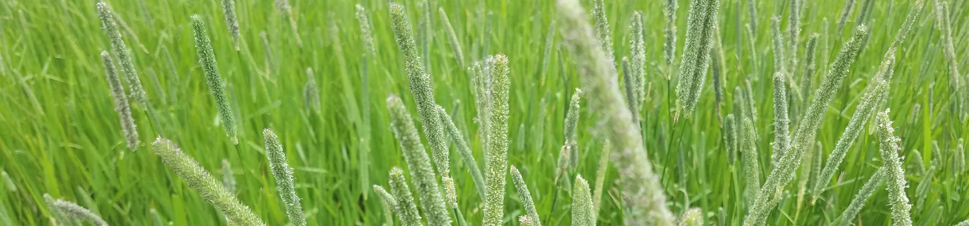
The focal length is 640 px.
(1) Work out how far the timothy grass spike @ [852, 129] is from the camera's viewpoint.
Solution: 34.4 centimetres
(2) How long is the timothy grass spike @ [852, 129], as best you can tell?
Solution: 9.0 centimetres
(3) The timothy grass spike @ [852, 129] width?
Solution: 0.7 centimetres
